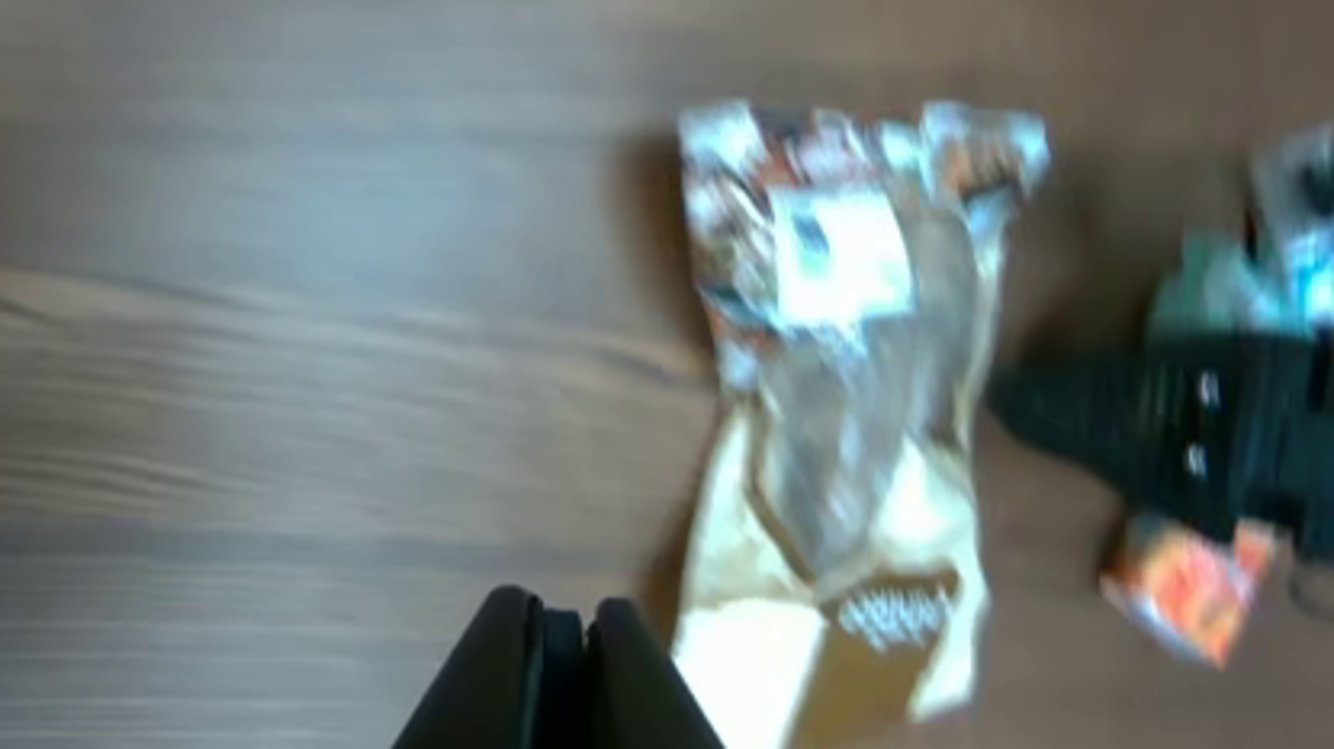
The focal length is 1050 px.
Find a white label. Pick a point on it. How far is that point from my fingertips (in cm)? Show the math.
Where the fingertips would meet: pixel (553, 645), depth ≈ 9.5 cm
White label: pixel (840, 255), depth ≈ 33.5 cm
Forward = object depth − fingertip depth = 33.5 − 9.5 = 24.0 cm
Right of the fingertips ≈ 8.9 cm
Down from the fingertips ≈ -4.0 cm
Straight-line distance = √(forward² + right² + down²) = √(24.0² + 8.9² + (-4.0)²) = 25.9 cm
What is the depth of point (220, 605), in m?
0.31
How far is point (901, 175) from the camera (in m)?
0.36
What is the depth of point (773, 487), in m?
0.35
